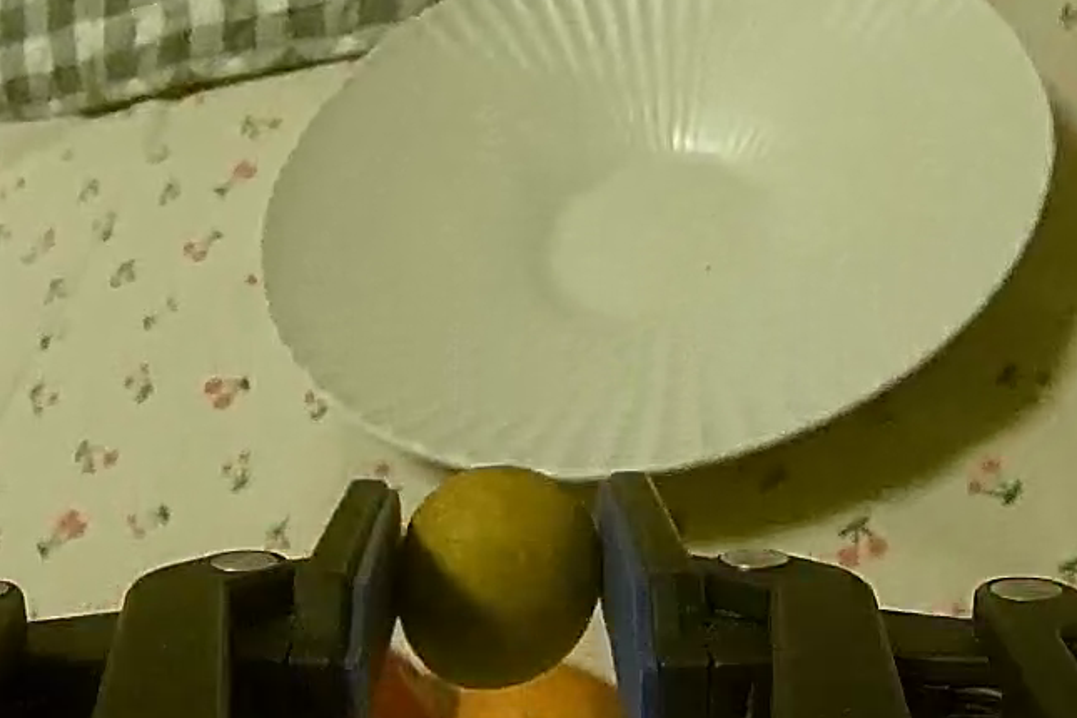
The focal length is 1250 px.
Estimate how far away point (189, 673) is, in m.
0.08
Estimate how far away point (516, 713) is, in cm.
22.4
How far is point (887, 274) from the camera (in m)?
0.29
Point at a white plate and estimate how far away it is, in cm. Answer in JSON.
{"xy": [657, 194], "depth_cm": 36.1}
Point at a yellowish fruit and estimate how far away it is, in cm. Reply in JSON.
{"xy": [500, 550], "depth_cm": 12.7}
